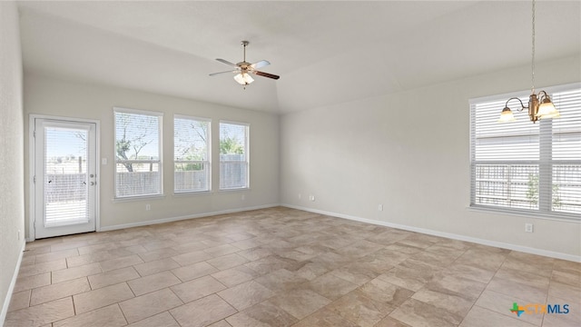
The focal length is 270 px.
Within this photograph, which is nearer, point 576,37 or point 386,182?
point 576,37

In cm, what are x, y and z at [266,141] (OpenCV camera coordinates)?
(-70, -65, 797)

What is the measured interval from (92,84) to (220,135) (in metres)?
2.80

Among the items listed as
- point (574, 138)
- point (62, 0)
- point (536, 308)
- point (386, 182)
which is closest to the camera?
point (536, 308)

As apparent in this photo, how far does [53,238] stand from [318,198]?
5.45 m

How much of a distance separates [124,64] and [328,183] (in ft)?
16.3

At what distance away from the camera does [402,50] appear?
14.9 ft

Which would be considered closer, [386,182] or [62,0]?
[62,0]

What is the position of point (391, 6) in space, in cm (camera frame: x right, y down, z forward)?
(126, -194, 339)

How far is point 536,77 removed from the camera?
405 cm

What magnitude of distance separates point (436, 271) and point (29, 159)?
6403mm

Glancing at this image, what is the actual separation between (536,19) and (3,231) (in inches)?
243

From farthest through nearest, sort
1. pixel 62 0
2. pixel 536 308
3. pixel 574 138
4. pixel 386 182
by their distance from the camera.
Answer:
pixel 386 182, pixel 574 138, pixel 62 0, pixel 536 308

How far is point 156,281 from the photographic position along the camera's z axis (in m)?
3.08

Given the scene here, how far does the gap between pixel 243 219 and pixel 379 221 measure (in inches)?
119

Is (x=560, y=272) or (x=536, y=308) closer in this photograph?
(x=536, y=308)

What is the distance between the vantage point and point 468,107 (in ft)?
15.3

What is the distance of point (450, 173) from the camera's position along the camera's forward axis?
4879mm

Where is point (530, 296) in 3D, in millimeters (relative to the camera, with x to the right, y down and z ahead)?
(2421, 1341, 2756)

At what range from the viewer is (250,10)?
344cm

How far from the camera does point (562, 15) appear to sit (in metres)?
3.32

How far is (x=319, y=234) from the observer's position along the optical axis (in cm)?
505

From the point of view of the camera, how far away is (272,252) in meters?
4.04
